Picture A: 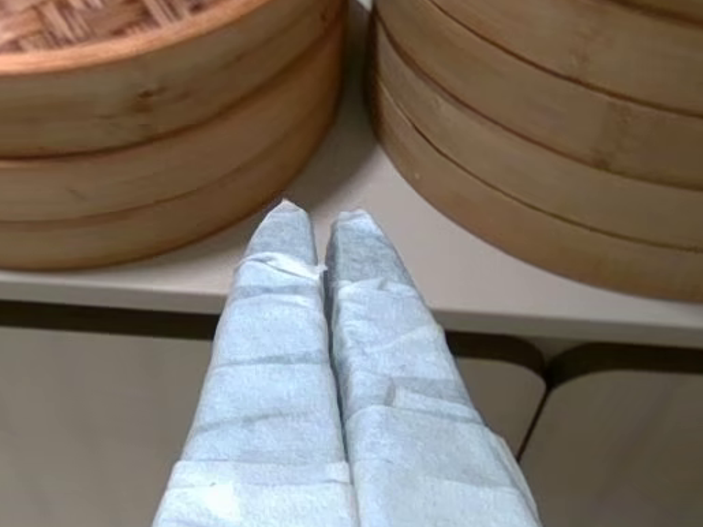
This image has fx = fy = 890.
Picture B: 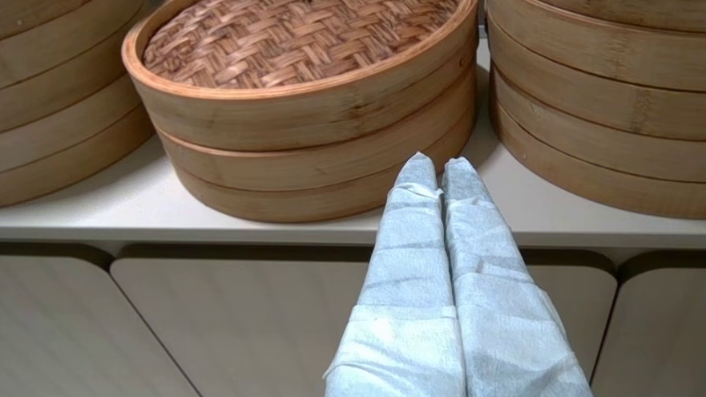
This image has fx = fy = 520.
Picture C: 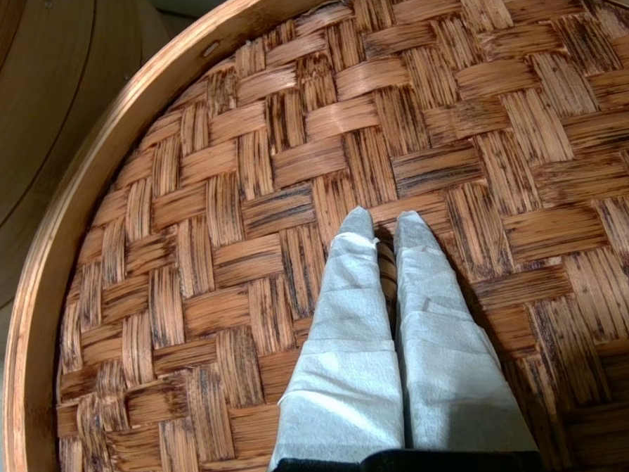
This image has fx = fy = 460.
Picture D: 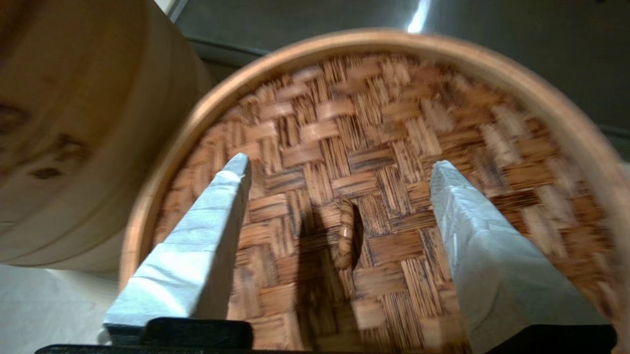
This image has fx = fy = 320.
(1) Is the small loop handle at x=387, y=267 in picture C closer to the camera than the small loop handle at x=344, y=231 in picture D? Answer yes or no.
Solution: yes
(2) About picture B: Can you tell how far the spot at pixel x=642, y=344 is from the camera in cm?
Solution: 40.5
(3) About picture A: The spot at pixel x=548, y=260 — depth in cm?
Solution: 39.1
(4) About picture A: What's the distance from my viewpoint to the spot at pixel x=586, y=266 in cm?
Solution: 38.7
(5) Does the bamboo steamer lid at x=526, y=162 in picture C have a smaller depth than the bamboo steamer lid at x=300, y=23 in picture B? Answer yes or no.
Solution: yes
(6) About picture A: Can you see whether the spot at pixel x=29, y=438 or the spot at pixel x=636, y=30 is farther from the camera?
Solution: spot at pixel x=29, y=438
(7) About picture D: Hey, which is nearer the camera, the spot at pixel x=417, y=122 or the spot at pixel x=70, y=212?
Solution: spot at pixel x=417, y=122
